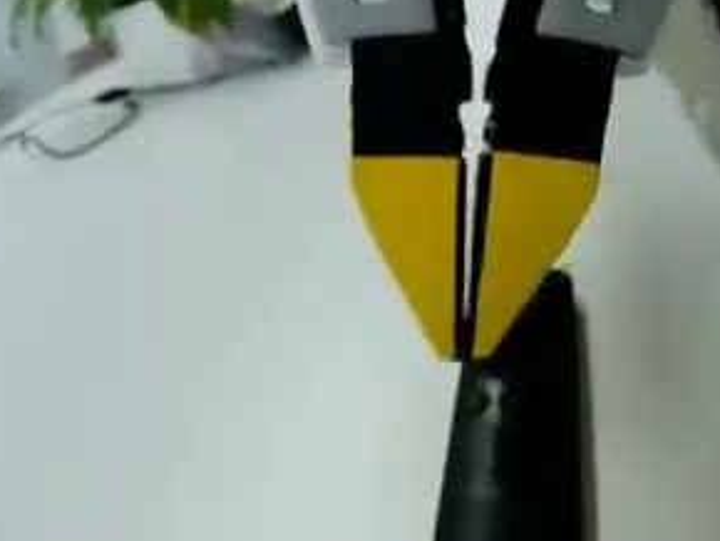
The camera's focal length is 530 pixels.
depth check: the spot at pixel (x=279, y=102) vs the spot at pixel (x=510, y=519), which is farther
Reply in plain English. Of the spot at pixel (x=279, y=102) and the spot at pixel (x=510, y=519), the more remote from the camera is the spot at pixel (x=279, y=102).
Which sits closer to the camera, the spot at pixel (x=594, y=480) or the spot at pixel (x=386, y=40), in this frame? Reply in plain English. Of the spot at pixel (x=594, y=480) and the spot at pixel (x=386, y=40), the shallower in depth is the spot at pixel (x=386, y=40).
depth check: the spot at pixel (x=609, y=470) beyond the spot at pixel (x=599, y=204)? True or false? False
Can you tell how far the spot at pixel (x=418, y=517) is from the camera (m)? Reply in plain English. The range from the camera to the spot at pixel (x=418, y=517) is 0.147 meters.
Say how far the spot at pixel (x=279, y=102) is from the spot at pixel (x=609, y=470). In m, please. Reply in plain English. The distance from the spot at pixel (x=279, y=102) to the spot at pixel (x=609, y=470) is 0.439 meters.
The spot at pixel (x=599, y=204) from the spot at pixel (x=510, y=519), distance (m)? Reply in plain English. The spot at pixel (x=599, y=204) and the spot at pixel (x=510, y=519) sit about 0.193 meters from each other.
